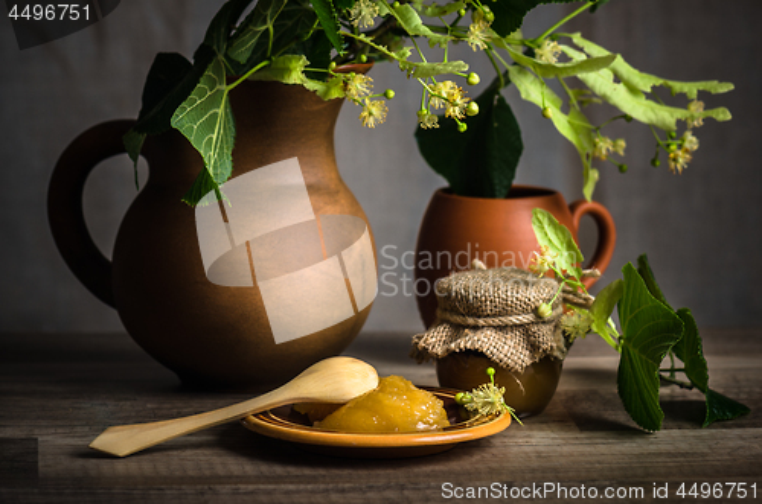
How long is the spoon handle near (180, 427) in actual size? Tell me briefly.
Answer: It's about 113 mm long.
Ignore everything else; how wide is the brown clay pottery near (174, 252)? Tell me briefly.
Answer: The brown clay pottery near (174, 252): about 180 mm.
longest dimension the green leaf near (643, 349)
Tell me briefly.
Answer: Estimated 93 mm.
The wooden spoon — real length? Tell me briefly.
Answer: It measures roughly 160 mm.
